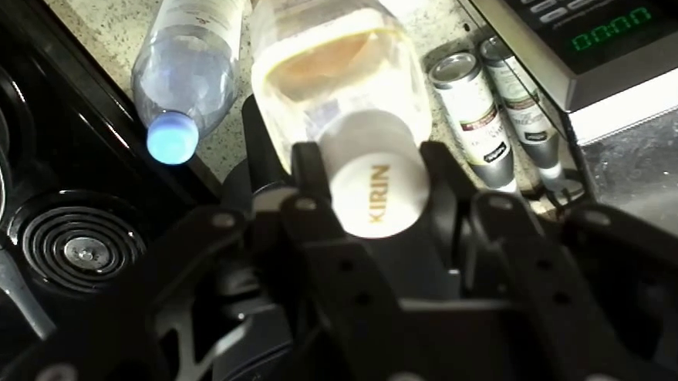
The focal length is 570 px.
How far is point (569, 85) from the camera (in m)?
0.333
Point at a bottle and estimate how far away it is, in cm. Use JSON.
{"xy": [184, 72], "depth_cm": 38.8}
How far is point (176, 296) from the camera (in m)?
0.097
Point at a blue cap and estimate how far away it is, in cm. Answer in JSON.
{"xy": [173, 133], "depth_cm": 35.5}
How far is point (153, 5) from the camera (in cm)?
57.3
